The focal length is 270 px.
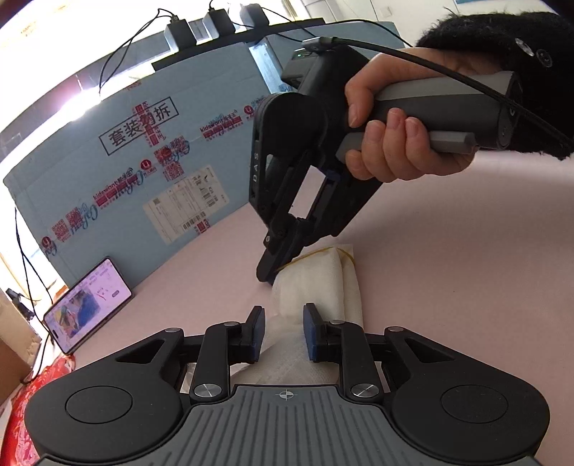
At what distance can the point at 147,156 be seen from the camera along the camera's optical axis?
356mm

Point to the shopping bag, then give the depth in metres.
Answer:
(316, 283), 0.179 metres

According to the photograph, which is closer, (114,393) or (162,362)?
(114,393)

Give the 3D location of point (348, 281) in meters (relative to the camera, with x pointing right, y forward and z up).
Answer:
(0.042, 0.179, -0.023)

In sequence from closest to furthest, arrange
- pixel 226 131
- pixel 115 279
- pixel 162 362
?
1. pixel 162 362
2. pixel 115 279
3. pixel 226 131

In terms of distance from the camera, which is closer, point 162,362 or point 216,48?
point 162,362

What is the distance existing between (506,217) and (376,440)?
23.1 cm

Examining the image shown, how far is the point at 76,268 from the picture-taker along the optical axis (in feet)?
1.031

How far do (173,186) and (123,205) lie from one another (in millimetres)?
86

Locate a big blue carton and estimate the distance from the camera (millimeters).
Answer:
(144,172), 358 millimeters

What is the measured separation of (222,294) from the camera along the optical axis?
0.264m

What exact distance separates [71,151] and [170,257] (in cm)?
24.0

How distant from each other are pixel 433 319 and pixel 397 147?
106 millimetres

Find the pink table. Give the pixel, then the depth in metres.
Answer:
(448, 287), 0.158 metres

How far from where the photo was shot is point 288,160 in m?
0.178

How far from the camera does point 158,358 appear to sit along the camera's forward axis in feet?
0.240

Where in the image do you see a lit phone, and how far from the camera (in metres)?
(88, 305), 0.311 metres

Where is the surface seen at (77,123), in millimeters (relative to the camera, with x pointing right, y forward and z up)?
(-314, 274, 185)

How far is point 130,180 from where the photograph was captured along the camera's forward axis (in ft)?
1.143

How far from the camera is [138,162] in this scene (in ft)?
1.145

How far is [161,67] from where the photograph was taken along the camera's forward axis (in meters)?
0.344

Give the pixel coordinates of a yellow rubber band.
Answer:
[313,253]
